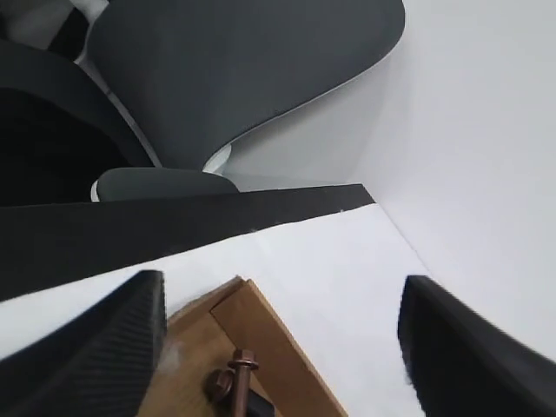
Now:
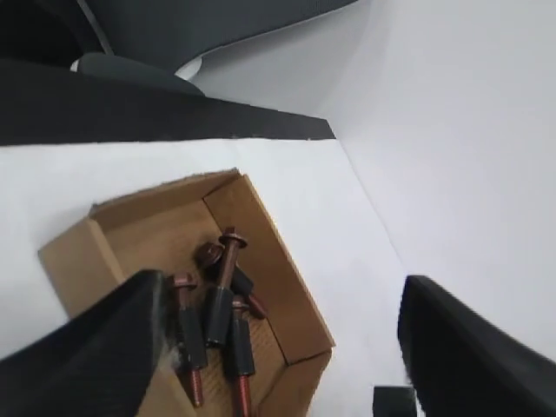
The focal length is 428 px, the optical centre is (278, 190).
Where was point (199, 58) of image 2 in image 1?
[227, 146]
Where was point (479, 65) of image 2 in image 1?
[515, 106]
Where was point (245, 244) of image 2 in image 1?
[256, 366]
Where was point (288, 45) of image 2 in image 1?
[313, 117]
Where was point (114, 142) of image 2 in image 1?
[111, 272]
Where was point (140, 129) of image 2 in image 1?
[142, 249]
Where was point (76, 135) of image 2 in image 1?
[69, 275]
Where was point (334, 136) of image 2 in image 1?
[372, 200]
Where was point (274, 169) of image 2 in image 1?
[303, 255]
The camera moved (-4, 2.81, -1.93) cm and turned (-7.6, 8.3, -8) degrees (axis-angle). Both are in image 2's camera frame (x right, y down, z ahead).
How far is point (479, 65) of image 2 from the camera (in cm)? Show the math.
Match in image 1: (515, 106)
Lens distortion: small
Without the rotation = (515, 106) rotated by (7.6, -8.3, 8) degrees = (458, 82)
Shift in x = 458 - 479 = -21 px
Pixels from centre = 458 - 278 = 180 px
Depth = (focal length * move right - pixels from centre * move ahead) / shift = (428 * (-4) - 180 * (-1.93)) / (-21) = (-1712 - (-347.4)) / (-21) = -1364.6 / (-21) = 65.0 cm
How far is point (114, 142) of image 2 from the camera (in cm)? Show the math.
Match in image 1: (111, 272)
Lens distortion: small
Without the rotation = (111, 272) rotated by (7.6, -8.3, 8) degrees = (31, 188)
Shift in x = 31 - 114 = -83 px
Pixels from centre = 31 - 278 = -247 px
Depth = (focal length * move right - pixels from centre * move ahead) / shift = (428 * (-4) - (-247) * (-1.93)) / (-83) = (-1712 - 476.71) / (-83) = -2188.71 / (-83) = 26.4 cm
